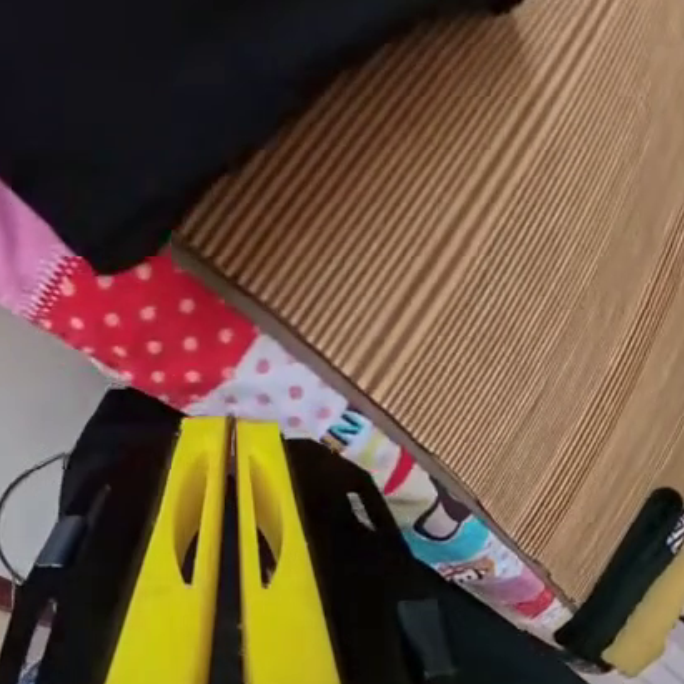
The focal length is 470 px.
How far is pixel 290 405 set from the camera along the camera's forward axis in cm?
26.9

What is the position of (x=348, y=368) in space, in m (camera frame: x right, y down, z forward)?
(0.004, 0.016, 0.284)

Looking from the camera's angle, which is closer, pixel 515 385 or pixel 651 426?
pixel 515 385

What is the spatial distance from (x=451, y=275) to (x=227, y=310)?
15.9 centimetres

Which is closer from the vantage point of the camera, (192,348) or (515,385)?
(192,348)

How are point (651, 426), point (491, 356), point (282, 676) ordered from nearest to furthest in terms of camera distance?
point (282, 676) → point (491, 356) → point (651, 426)

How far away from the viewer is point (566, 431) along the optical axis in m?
0.466

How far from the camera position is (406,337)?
305mm

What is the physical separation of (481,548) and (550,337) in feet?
0.680

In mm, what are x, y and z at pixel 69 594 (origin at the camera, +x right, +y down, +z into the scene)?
(-44, 41, 60)

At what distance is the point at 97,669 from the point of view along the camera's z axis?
0.165 ft

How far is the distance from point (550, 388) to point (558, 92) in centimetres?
25.6

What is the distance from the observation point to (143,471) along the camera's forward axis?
93mm

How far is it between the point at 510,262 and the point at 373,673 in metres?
0.334

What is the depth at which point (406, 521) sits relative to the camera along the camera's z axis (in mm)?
348

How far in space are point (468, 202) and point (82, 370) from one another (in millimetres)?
665

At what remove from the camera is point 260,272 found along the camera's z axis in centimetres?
24.2

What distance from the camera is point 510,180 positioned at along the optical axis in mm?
337

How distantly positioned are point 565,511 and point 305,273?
440mm

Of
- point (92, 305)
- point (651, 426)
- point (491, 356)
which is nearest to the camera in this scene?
point (92, 305)

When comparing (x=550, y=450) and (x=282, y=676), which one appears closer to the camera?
(x=282, y=676)

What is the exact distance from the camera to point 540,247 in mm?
370

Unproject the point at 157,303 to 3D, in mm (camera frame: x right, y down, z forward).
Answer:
(-89, -21, 217)
